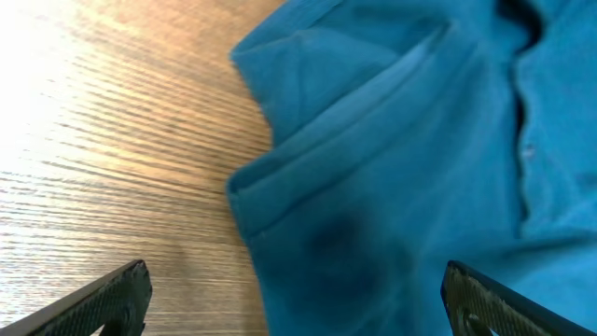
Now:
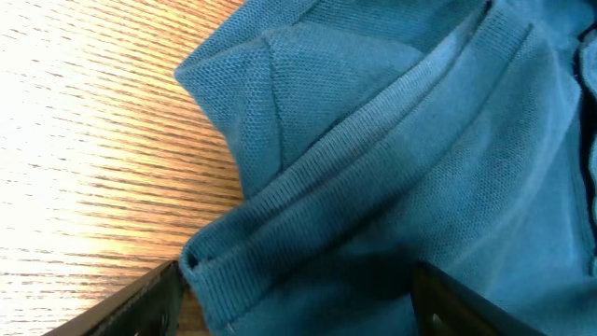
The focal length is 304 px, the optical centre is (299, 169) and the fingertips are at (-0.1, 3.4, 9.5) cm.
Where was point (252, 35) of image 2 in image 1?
[281, 33]
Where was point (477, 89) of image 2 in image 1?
[437, 81]
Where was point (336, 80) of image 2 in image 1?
[340, 69]
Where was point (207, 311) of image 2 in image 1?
[244, 224]
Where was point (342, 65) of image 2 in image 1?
[345, 59]
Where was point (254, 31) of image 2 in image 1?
[283, 30]
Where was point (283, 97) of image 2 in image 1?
[306, 77]
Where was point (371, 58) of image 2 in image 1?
[363, 55]
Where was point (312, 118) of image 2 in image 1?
[323, 93]
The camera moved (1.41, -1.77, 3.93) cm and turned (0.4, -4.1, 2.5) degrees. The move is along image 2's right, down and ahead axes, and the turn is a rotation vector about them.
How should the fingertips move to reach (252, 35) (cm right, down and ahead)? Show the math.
Same point in image 1: (281, 33)
Lens distortion: small
Corrected for the turn = (281, 33) rotated by (-0.4, 4.1, -2.5) degrees = (297, 36)
Parallax in x = 297 - 252 = 45 px
Pixels from centre = 297 - 299 = -2 px
Depth = (focal length * move right - pixels from centre * move ahead) / parallax = (304 * 1.41 - (-2) * 3.93) / 45 = (428.64 - (-7.86)) / 45 = 436.5 / 45 = 9.7 cm
Right of the camera = (x - centre x) * depth / focal length = (252 - 299) * 9.7 / 304 = -1.5 cm
Down from the camera = (y - centre y) * depth / focal length = (35 - 169) * 9.7 / 304 = -4.3 cm
From the fingertips = (right, down, depth) - fingertips = (-1.5, -4.3, 9.7) - (-0.1, 3.4, 9.5) = (-1.4, -7.7, 0.2) cm
Between the fingers? no
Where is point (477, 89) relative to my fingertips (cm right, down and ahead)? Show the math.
Same point in image 1: (437, 81)
Lens distortion: small
Corrected for the turn = (437, 81) rotated by (-0.4, 4.1, -2.5) degrees = (460, 74)
Parallax in x = 460 - 477 = -17 px
Pixels from centre = 460 - 299 = 161 px
Depth = (focal length * move right - pixels from centre * move ahead) / parallax = (304 * 1.41 - 161 * 3.93) / (-17) = (428.64 - 632.73) / (-17) = -204.09 / (-17) = 12.0 cm
Right of the camera = (x - centre x) * depth / focal length = (477 - 299) * 12.0 / 304 = 7.0 cm
Down from the camera = (y - centre y) * depth / focal length = (89 - 169) * 12.0 / 304 = -3.2 cm
From the fingertips = (right, down, depth) - fingertips = (7.0, -3.2, 12.0) - (-0.1, 3.4, 9.5) = (7.1, -6.6, 2.5) cm
Between the fingers? no
